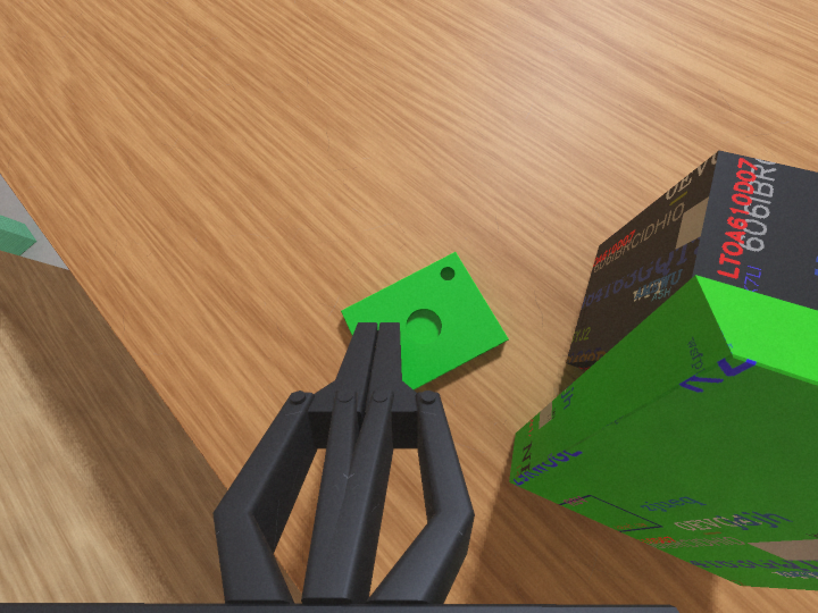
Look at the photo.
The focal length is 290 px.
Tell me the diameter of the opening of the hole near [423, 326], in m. 0.02
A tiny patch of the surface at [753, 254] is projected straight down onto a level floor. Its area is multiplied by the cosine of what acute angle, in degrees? 0
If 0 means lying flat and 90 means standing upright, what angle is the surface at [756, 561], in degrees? 60
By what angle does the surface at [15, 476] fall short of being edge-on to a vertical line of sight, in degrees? 0
